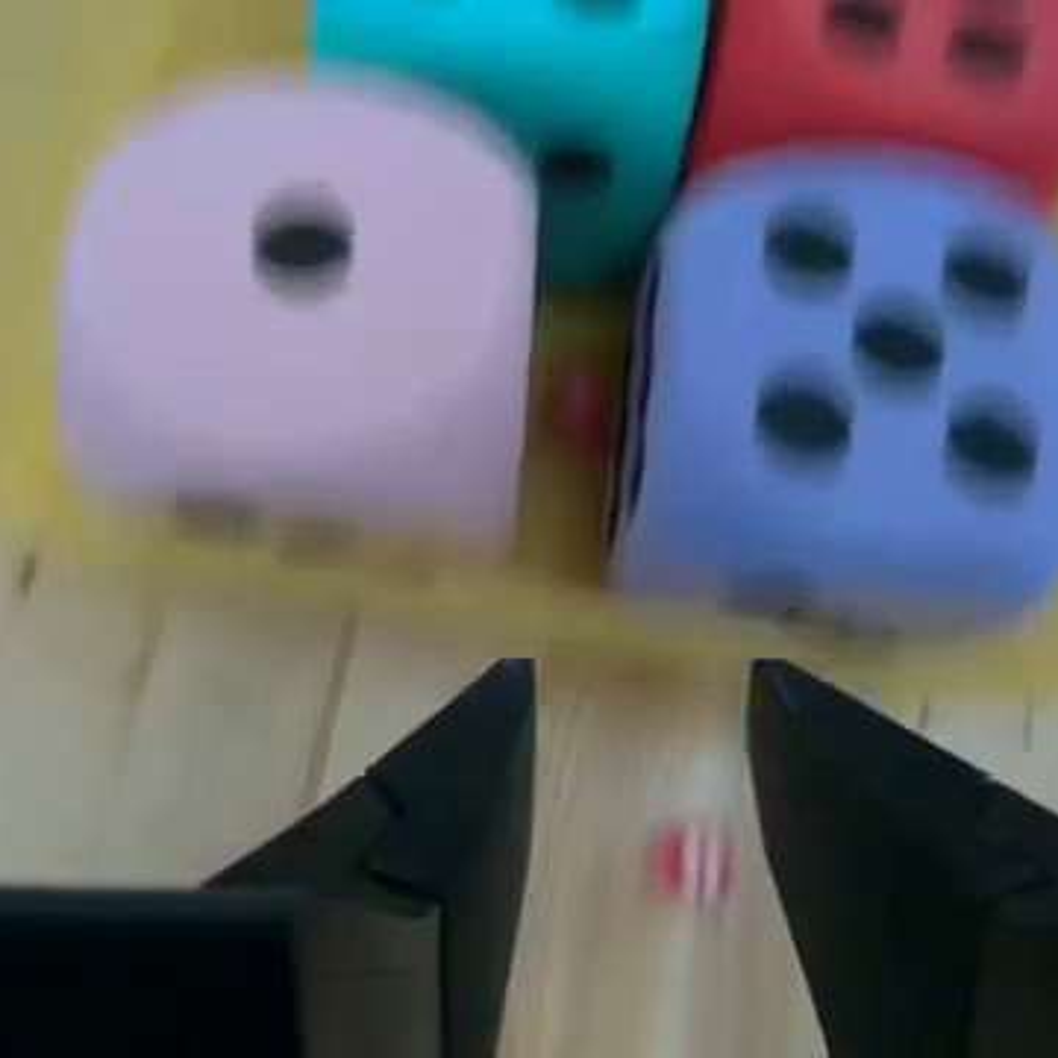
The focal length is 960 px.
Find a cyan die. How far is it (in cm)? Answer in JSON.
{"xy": [574, 69], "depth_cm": 18.2}
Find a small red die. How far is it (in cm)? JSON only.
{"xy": [936, 74], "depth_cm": 18.3}
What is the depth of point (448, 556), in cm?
17.6
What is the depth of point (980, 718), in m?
0.232
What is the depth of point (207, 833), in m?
0.208
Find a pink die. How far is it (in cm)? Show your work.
Position in the image: (301, 263)
Edge pixels: (65, 266), (531, 328)
Span in the image = √((531 - 65)² + (328 - 266)²) = 470 px
True span ≈ 7.8 cm
Distance from the camera = focal length · true span / span in the image = 960 · 7.8 / 470 = 15.9 cm
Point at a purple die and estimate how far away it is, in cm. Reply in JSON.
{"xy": [868, 424], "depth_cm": 15.9}
